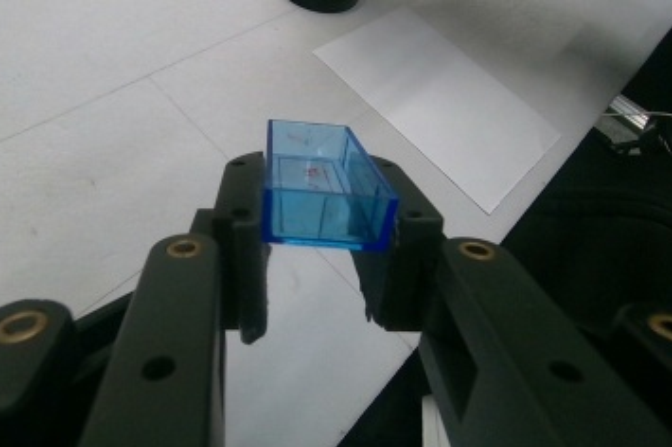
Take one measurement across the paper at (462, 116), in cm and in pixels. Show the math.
Physical span ≈ 14.6 cm
Endpoints: (366, 27), (524, 174)
Span in pixels = √((524 − 366)² + (174 − 27)²) = 216 px
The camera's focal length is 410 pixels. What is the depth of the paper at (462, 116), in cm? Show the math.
Depth = focal length × physical span / span in pixels = 410 × 14.6 / 216 = 27.7 cm
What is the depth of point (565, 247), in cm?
24.3
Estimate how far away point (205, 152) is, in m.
0.214
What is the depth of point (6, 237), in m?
0.172
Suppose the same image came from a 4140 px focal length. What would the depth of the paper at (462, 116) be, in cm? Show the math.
Depth = focal length × physical span / span in pixels = 4140 × 14.6 / 216 = 279.8 cm
